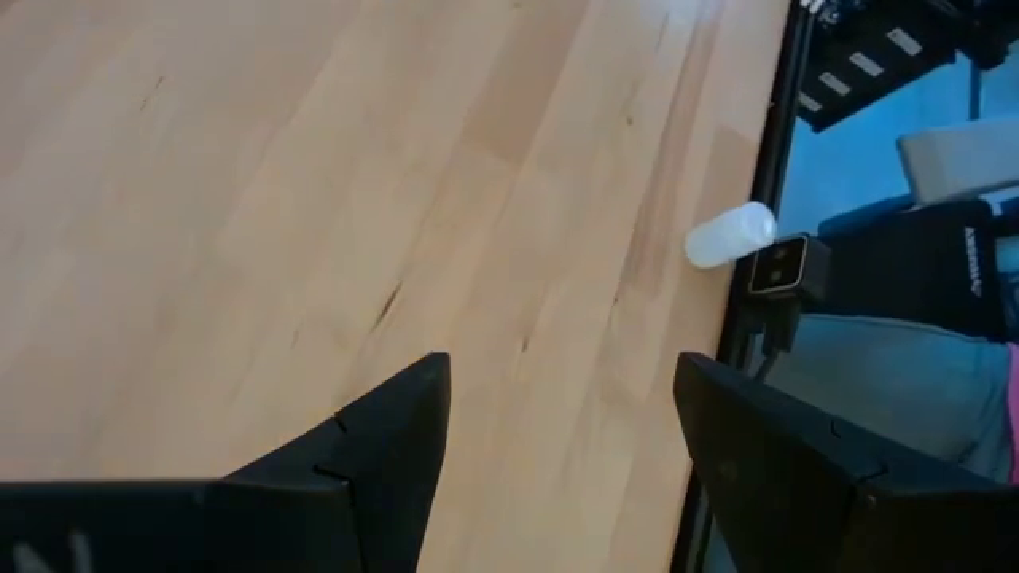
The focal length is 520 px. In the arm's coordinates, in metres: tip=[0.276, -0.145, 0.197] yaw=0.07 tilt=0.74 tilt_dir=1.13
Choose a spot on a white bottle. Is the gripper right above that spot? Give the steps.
White bottle: pixel (734, 236)
Spot straight below the gripper: (386, 417)
Gap right in the picture ≈ 0.213 m
Gap up in the picture ≈ 0.118 m
Picture right, in the arm's axes = (cos(yaw), sin(yaw)) = (cos(0.07), sin(0.07)) = (0.998, 0.070)
Picture up, in the arm's axes = (-sin(yaw), cos(yaw)) = (-0.070, 0.998)
Move = gap right × picture right + gap up × picture up = 0.213 × (0.998, 0.070) + 0.118 × (-0.070, 0.998) = (0.204, 0.133) m
Goal = tip + move = (0.276, -0.145) + (0.204, 0.133) = (0.480, -0.012) m
Length of the move = √(0.204² + 0.133²) = 0.244 m
Lined up (within 0.02 m)? 0.244 ≥ 0.02, so no
